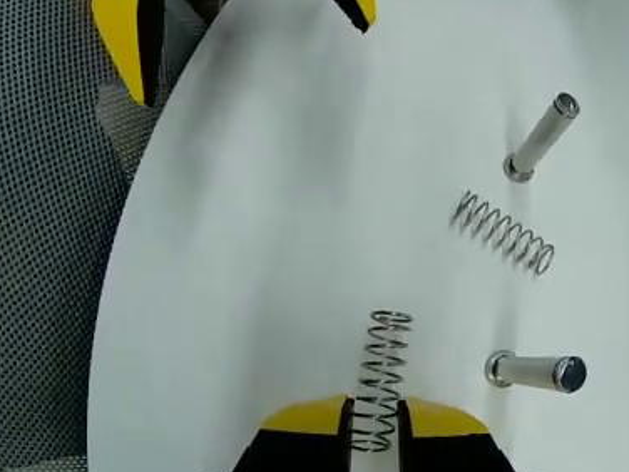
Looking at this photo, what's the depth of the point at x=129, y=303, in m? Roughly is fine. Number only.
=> 0.16
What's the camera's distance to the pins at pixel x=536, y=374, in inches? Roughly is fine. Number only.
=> 4
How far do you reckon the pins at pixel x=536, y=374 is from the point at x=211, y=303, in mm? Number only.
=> 137
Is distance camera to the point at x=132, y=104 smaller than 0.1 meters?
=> No.
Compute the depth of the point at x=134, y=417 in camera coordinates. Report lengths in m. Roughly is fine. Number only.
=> 0.14
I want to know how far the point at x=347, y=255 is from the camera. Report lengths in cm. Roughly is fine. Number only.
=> 16
